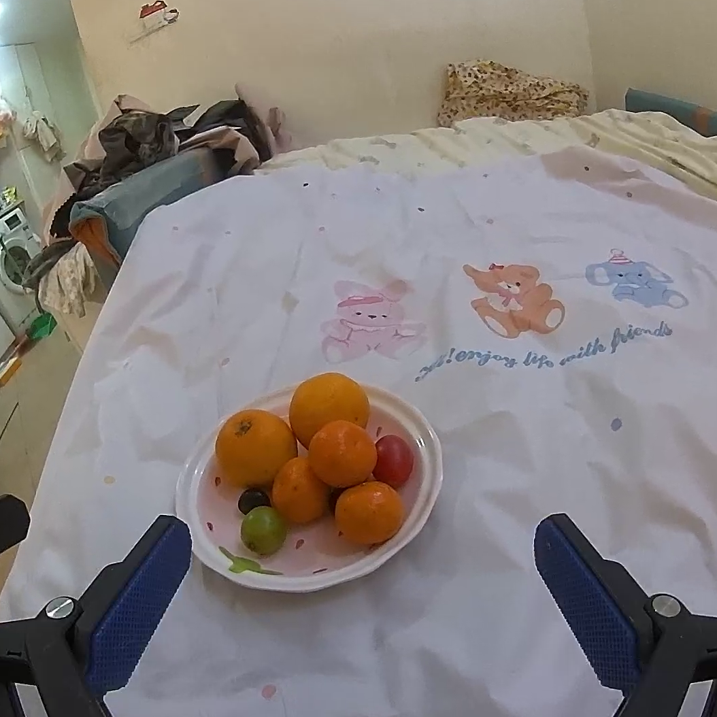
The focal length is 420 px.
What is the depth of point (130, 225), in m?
0.525
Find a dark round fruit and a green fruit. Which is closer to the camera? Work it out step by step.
Dark round fruit: at (252, 498), depth ~ 29.3 cm
Green fruit: at (263, 531), depth ~ 26.3 cm
Compare the depths: 26.3 < 29.3
Closer: green fruit
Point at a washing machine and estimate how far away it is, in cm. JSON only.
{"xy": [13, 298], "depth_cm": 195.7}
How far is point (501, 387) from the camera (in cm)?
32.7
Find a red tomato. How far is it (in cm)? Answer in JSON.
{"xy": [396, 455], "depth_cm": 29.0}
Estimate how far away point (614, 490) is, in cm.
24.7
